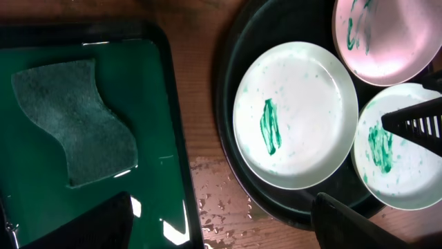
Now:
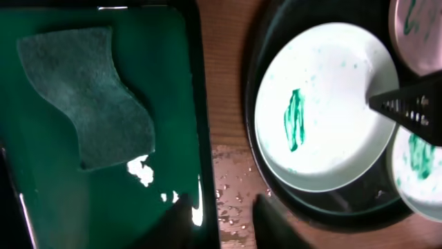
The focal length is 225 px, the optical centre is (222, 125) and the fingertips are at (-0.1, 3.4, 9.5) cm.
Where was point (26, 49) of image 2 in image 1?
[20, 82]
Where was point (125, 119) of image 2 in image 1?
[109, 137]
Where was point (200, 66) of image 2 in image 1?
[173, 87]
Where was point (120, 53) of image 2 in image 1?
[103, 81]
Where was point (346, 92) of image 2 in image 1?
[311, 98]
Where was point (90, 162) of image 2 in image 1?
[78, 178]
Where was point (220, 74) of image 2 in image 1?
[192, 93]
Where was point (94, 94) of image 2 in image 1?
[80, 117]
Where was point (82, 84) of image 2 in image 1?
[69, 108]
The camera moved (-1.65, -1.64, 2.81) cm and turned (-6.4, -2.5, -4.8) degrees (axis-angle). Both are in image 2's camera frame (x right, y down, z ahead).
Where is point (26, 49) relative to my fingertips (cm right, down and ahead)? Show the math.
Same point in image 1: (20, 82)
Lens distortion: small, but there's too little parallax to triangulate reliably
Depth by eye ≈ 16.5 cm
Right of the camera ≈ -14.6 cm
Down from the camera ≈ -5.6 cm
From the fingertips = (right, down, depth) - fingertips = (-14.6, -5.6, 16.5) - (-0.1, 3.4, 9.5) = (-14.5, -9.0, 7.0) cm
Between the fingers? no
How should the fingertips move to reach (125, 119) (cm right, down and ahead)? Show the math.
Same point in image 1: (109, 137)
Lens distortion: small
With the camera's turn undone = (109, 137) rotated by (6.4, 2.5, 4.8) degrees = (121, 103)
Parallax in y = 103 - 119 = -16 px
Pixels from centre = 103 - 125 = -22 px
Depth = (focal length * move down - pixels from centre * move ahead) / parallax = (225 * (-1.64) - (-22) * 2.81) / (-16) = (-369 - (-61.82)) / (-16) = -307.18 / (-16) = 19.2 cm
Right of the camera = (x - centre x) * depth / focal length = (125 - 222) * 19.2 / 225 = -8.3 cm
Down from the camera = (y - centre y) * depth / focal length = (119 - 125) * 19.2 / 225 = -0.5 cm
From the fingertips = (right, down, depth) - fingertips = (-8.3, -0.5, 19.2) - (-0.1, 3.4, 9.5) = (-8.2, -3.9, 9.7) cm
Between the fingers? no
